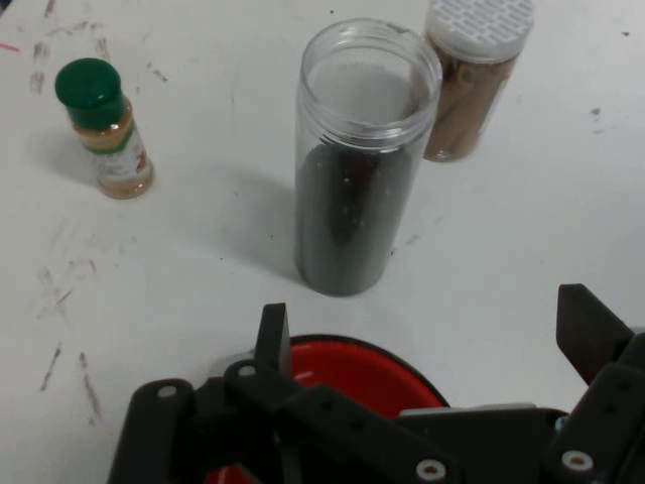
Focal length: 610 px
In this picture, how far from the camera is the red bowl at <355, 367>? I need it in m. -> 0.328 m
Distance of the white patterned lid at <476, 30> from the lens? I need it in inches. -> 14.2 in
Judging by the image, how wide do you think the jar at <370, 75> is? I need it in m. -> 0.058 m
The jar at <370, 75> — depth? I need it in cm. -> 27.5 cm
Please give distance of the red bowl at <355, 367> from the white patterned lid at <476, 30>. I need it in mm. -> 207 mm
